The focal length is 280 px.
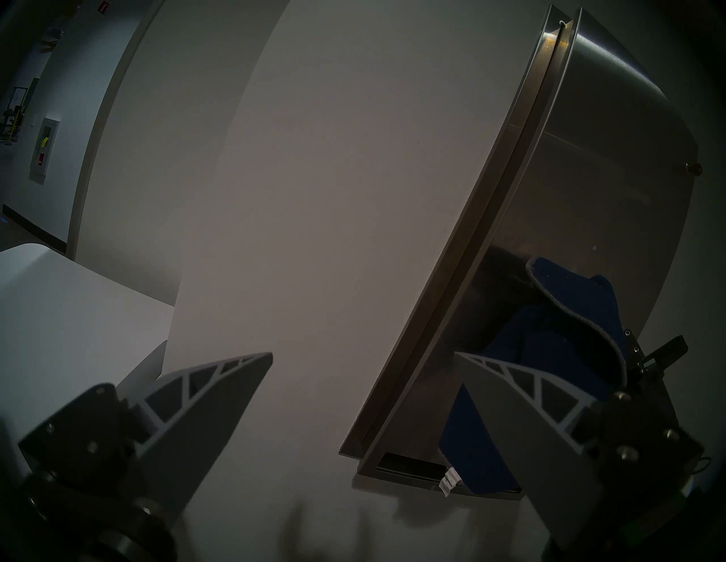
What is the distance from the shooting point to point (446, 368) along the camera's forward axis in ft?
1.030

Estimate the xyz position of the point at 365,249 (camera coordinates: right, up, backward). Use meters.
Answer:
(0.004, 0.038, -0.324)

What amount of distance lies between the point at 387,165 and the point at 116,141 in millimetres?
638

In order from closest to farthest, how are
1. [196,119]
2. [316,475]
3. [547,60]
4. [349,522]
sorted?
[547,60]
[316,475]
[349,522]
[196,119]

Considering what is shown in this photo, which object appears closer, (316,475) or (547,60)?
(547,60)

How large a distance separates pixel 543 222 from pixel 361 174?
0.669 feet

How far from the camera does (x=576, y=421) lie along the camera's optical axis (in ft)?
0.198

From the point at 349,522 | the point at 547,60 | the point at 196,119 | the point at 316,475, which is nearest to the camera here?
the point at 547,60

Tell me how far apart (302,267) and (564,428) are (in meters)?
0.296

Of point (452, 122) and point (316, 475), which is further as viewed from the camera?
point (316, 475)

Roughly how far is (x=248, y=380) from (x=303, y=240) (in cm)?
24.0

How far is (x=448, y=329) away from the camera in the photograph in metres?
0.302

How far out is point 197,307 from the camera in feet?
1.077

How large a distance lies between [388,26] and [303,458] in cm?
58.0

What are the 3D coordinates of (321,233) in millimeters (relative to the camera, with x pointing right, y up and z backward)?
(-47, 56, -316)

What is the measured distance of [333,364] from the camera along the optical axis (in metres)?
0.359

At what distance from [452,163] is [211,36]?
585 millimetres

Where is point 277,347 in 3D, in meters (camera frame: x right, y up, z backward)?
(-0.108, -0.085, -0.348)

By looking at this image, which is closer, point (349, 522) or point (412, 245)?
point (412, 245)

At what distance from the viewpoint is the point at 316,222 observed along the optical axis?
0.312 metres

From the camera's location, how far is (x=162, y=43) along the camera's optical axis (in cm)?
45.1

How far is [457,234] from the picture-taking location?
0.322 m

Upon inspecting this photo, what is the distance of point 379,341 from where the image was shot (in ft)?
1.167
